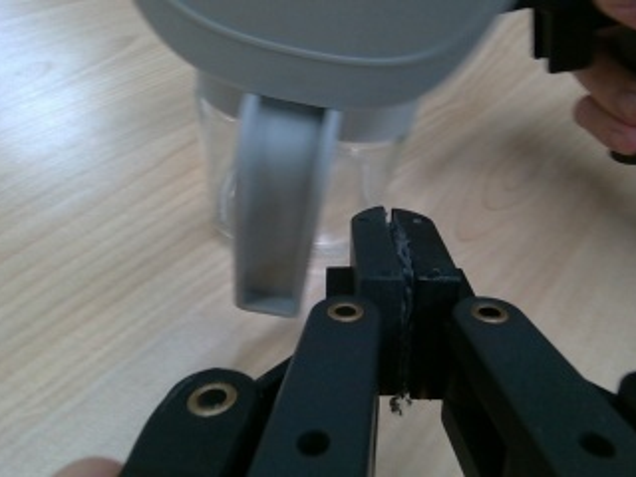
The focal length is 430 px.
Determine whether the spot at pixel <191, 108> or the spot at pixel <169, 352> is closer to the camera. the spot at pixel <169, 352>
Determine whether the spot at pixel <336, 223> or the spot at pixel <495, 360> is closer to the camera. the spot at pixel <495, 360>
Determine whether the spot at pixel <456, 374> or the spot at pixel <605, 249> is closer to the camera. the spot at pixel <456, 374>
